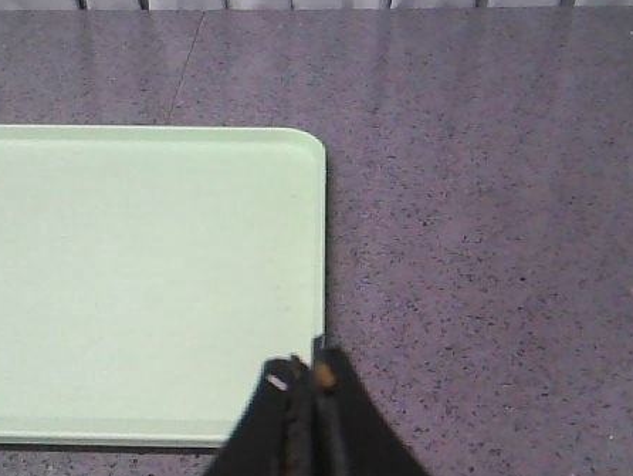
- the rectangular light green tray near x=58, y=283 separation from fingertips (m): 0.312
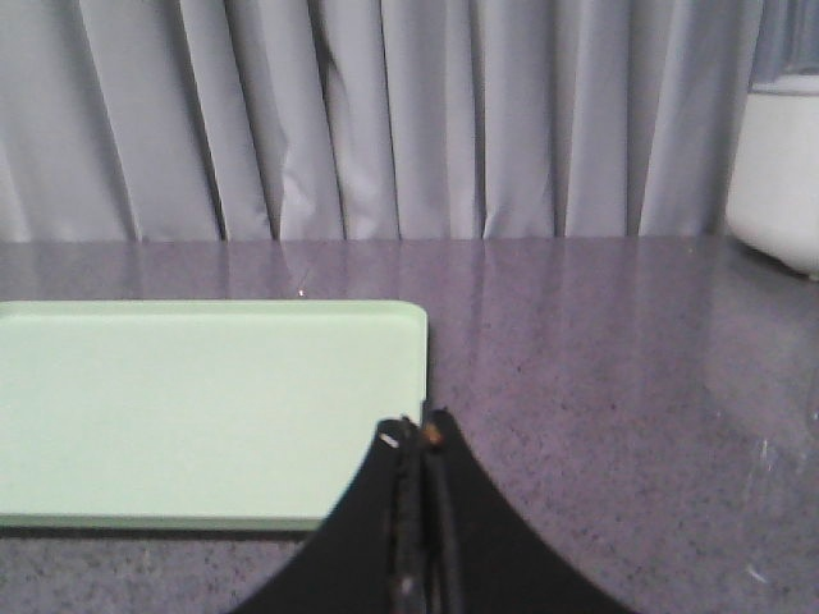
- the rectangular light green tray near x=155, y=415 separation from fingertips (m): 0.301
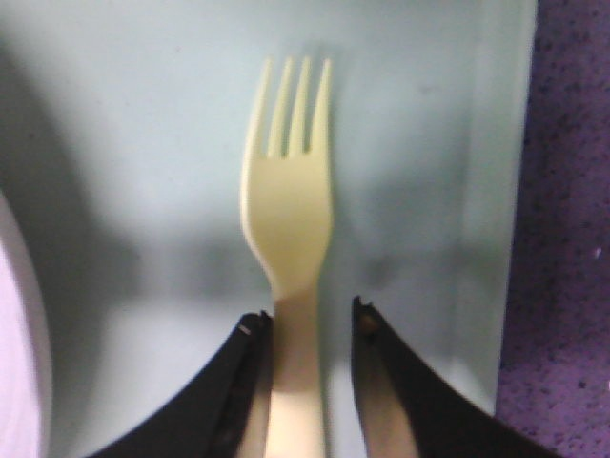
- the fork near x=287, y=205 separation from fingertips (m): 0.039
